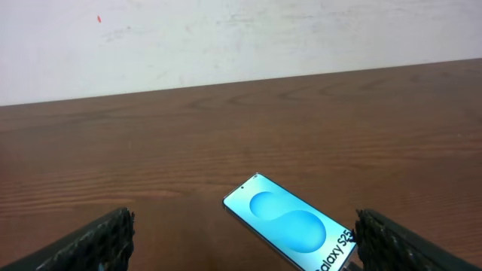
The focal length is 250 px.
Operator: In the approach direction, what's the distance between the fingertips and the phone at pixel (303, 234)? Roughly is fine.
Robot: ~11 cm
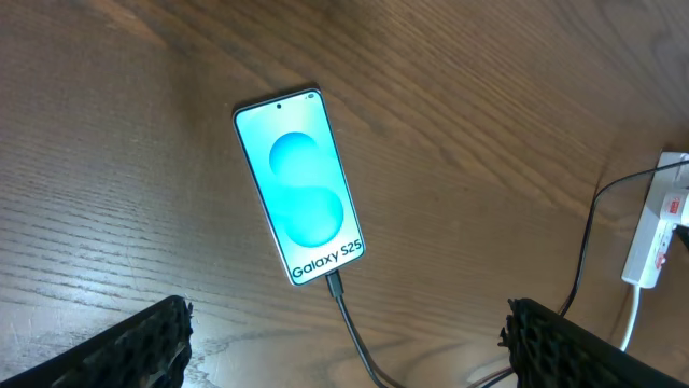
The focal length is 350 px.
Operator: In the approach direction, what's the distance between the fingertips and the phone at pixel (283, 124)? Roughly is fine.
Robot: ~18 cm
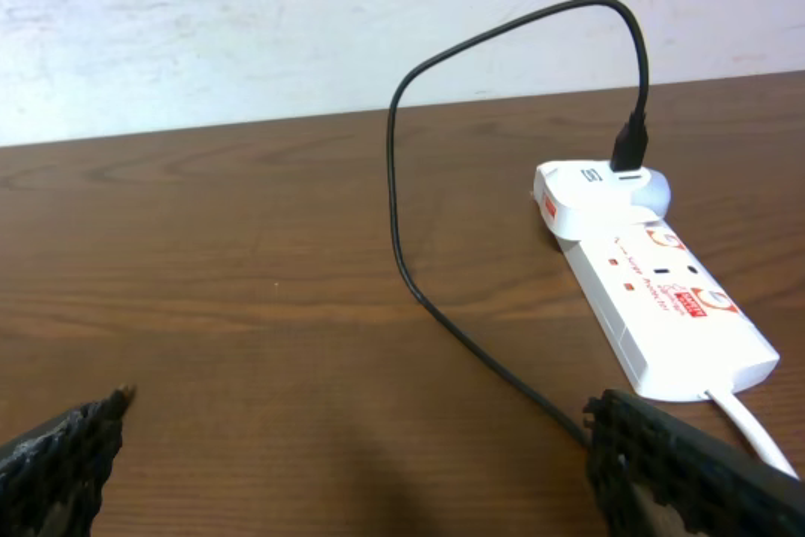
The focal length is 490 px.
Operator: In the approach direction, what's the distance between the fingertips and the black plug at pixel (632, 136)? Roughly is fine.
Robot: ~22 cm
